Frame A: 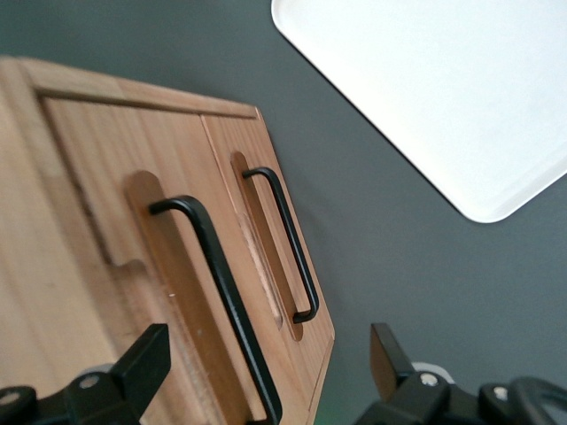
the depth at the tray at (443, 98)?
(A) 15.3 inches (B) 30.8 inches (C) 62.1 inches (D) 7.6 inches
A
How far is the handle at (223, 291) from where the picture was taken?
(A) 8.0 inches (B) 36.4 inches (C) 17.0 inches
A
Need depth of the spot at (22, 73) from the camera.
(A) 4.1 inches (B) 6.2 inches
B
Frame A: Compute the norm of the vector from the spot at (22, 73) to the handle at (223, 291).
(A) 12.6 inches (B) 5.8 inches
B
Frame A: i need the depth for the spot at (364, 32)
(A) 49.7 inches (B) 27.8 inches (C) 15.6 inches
C
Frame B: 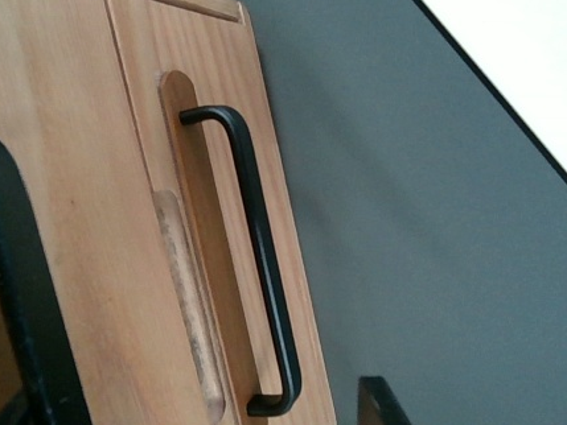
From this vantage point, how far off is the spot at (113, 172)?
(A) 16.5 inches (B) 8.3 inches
B
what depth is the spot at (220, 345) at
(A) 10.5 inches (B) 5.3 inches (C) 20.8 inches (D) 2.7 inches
A
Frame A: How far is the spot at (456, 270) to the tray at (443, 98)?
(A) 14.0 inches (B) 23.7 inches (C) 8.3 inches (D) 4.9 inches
C
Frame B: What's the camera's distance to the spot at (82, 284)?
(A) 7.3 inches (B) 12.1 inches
A
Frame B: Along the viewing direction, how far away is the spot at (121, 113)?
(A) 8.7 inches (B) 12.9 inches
A
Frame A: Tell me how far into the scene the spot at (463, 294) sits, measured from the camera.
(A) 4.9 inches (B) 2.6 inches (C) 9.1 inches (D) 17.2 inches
D
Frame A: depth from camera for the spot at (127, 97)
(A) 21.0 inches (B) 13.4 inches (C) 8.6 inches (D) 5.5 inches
C
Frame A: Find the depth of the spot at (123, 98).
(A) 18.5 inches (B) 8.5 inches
B
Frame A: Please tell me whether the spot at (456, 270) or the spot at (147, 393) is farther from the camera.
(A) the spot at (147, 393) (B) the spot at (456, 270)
B
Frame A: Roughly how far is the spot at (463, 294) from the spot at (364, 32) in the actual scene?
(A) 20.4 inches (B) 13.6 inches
B
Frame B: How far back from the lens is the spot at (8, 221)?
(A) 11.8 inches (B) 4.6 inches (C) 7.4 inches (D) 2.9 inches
B
